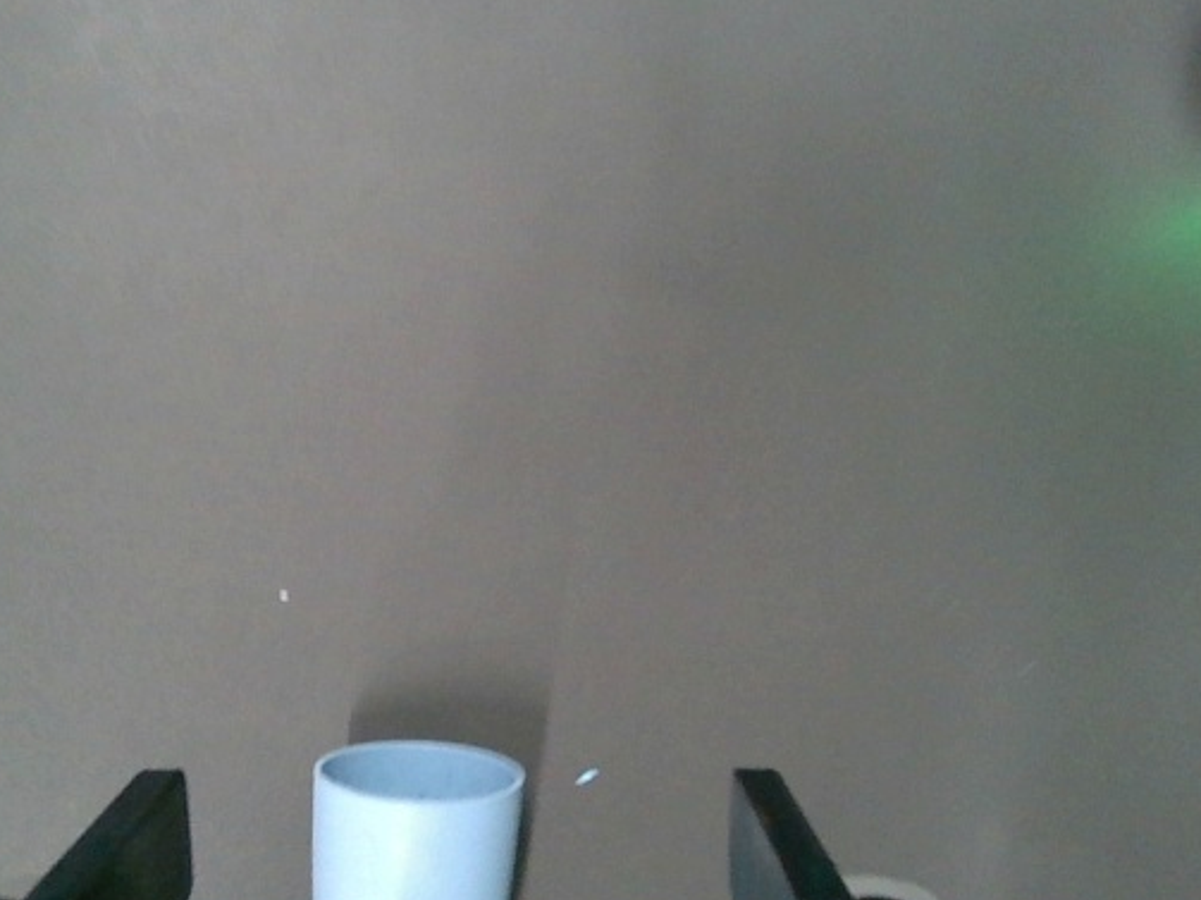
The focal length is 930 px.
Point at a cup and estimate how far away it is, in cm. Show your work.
Pixel: (414, 884)
Edge pixels: (313, 892), (509, 892)
Span in pixels = 509 − 313 = 196 px
Physical span ≈ 6.8 cm
Distance = focal length × physical span ÷ span in pixels = 930 × 6.8 ÷ 196 = 32.3 cm
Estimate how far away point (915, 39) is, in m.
0.469
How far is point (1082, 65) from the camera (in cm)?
48.5
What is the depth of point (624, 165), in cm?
43.2
